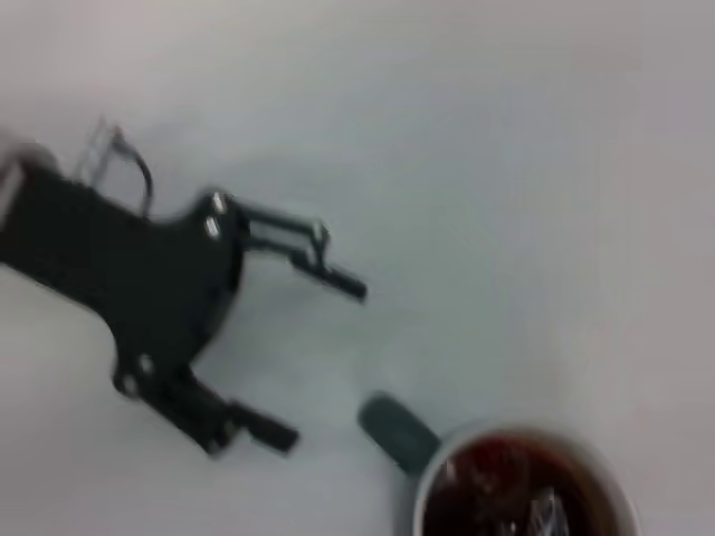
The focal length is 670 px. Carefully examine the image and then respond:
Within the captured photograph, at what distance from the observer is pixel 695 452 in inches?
12.74

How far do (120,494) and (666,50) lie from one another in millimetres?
384

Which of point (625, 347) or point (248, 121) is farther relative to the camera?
point (248, 121)

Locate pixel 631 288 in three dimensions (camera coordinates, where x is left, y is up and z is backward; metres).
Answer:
(-0.138, -0.010, -0.353)

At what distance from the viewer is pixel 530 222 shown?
367mm

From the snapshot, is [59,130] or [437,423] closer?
[437,423]

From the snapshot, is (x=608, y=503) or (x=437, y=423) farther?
(x=437, y=423)

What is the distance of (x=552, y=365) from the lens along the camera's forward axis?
340 mm

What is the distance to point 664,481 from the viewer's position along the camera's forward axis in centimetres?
32.0

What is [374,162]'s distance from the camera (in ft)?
1.258

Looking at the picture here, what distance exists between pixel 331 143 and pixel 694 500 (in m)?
0.259

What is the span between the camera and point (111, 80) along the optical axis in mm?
408

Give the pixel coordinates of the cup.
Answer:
[520, 491]

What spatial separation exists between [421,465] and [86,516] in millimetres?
166

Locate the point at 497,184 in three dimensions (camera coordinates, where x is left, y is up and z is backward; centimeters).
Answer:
(-7.4, 4.7, -37.6)

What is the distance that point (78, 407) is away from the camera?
341 millimetres

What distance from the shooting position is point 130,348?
0.256 m

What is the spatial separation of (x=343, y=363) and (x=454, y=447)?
0.101 m
